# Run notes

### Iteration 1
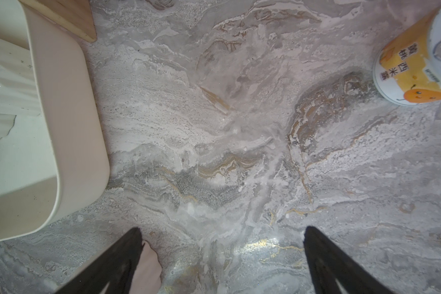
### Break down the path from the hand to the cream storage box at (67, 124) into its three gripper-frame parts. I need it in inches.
left 6.9, up 0.8, forward 4.5


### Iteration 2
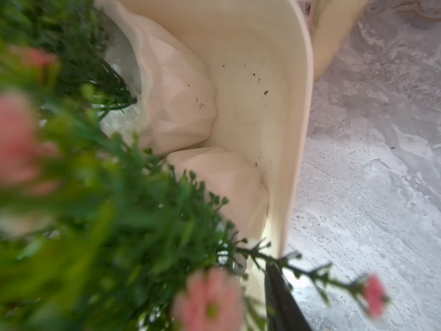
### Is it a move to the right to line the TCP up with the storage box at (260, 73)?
Yep


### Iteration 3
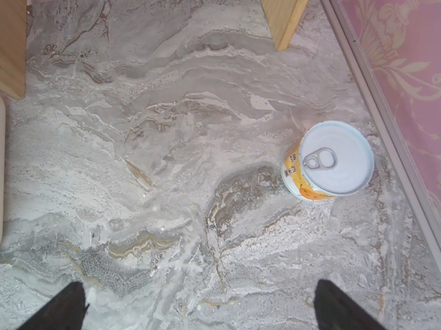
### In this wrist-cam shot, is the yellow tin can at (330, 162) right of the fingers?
Yep

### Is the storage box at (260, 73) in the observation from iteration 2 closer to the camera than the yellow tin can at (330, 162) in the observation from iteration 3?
Yep

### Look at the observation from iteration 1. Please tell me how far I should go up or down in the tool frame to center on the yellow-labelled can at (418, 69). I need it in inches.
up 3.0

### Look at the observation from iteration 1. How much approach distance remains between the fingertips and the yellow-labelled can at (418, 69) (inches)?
3.7

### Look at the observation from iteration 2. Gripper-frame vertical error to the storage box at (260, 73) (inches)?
up 3.2

